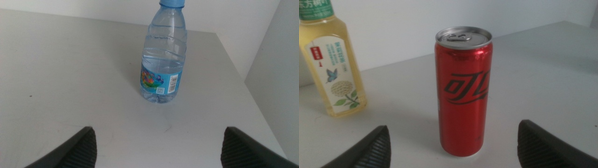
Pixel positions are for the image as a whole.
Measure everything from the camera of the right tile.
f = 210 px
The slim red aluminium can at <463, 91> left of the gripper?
No
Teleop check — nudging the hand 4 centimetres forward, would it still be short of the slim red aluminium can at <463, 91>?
Yes
